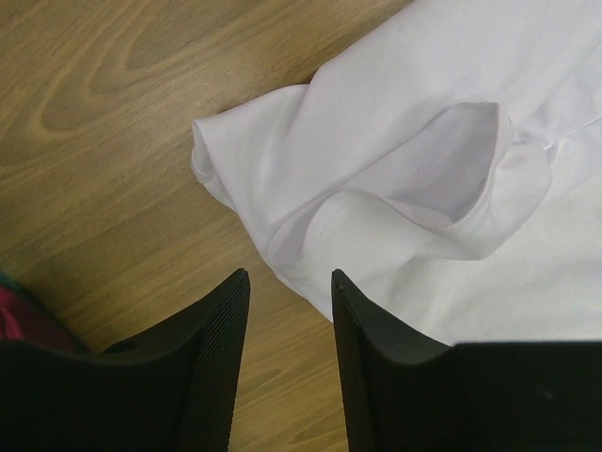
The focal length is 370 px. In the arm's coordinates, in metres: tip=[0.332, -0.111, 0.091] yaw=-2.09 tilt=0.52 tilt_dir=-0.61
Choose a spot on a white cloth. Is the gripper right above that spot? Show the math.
White cloth: at (431, 169)
Where the gripper would land: (287, 227)
Gap right in the image ≈ 0.070 m
Gap up in the image ≈ 0.032 m
Image right, in the arm's axes = (cos(yaw), sin(yaw)) = (cos(-2.09), sin(-2.09)) = (-0.496, -0.868)
Image up, in the arm's axes = (-sin(yaw), cos(yaw)) = (0.868, -0.496)
Move = gap right × image right + gap up × image up = 0.070 × (-0.496, -0.868) + 0.032 × (0.868, -0.496) = (-0.007, -0.077) m
Goal = tip + move = (0.332, -0.111) + (-0.007, -0.077) = (0.325, -0.188) m
Length of the move = √((-0.007)² + (-0.077)²) = 0.077 m
Lined up (within 0.02 m)? 0.077 ≥ 0.02, so no
